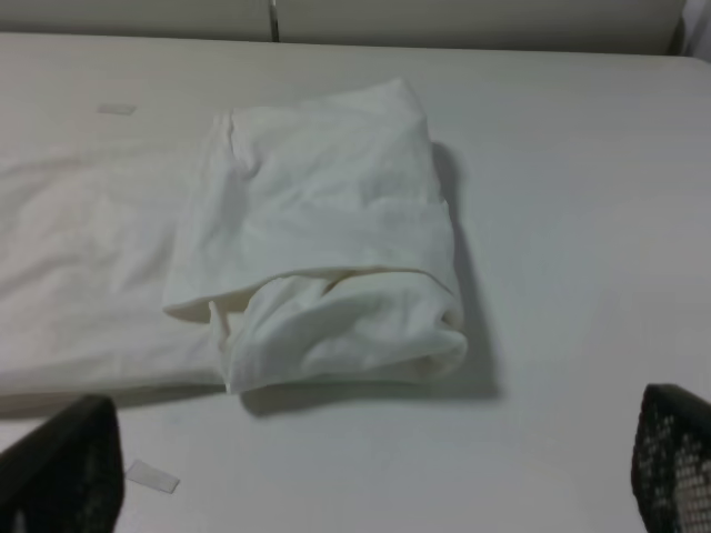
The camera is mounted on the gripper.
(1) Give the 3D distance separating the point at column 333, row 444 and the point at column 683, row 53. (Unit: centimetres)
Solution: 56.3 centimeters.
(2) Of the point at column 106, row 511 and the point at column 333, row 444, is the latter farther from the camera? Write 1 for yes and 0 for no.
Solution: 1
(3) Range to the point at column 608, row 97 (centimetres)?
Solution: 62.1 centimeters.
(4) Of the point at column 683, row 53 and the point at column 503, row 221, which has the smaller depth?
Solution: The point at column 503, row 221.
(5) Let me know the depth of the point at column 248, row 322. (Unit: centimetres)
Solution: 41.6 centimeters.
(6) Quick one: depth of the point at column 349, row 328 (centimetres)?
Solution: 41.8 centimeters.
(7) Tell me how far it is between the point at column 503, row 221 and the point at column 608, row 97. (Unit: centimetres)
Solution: 20.1 centimeters.
